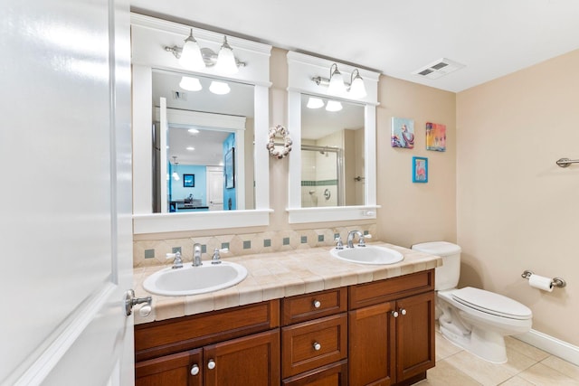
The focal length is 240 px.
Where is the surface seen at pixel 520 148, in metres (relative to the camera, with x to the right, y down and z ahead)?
(2.00, -0.38, 2.10)

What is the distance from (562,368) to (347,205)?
1.88 m

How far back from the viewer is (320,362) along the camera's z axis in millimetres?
1219

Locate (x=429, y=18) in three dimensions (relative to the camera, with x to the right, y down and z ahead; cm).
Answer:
(86, -107, 149)

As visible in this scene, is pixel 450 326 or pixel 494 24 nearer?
pixel 494 24

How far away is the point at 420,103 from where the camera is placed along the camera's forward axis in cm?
235

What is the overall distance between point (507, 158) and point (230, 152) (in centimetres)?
242

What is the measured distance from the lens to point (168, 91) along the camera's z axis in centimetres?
153

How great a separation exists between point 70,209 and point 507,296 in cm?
304

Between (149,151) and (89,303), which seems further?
(149,151)

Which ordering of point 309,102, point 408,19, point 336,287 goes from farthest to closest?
point 309,102 → point 408,19 → point 336,287

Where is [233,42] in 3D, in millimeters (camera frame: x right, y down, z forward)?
(-373, -1007, 1624)

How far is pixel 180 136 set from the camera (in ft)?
5.13

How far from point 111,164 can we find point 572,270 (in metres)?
2.89

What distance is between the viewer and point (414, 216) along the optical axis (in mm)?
2314

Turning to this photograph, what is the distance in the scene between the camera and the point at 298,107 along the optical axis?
1.83 m

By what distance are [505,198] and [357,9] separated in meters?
2.06

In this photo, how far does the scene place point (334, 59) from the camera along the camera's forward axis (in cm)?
193

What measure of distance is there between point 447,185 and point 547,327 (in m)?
1.35

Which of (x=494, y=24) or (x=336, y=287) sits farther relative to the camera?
(x=494, y=24)

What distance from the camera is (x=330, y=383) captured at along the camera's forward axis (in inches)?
49.7

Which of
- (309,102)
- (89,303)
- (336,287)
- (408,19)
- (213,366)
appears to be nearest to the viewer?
(89,303)

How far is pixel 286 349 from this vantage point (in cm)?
114
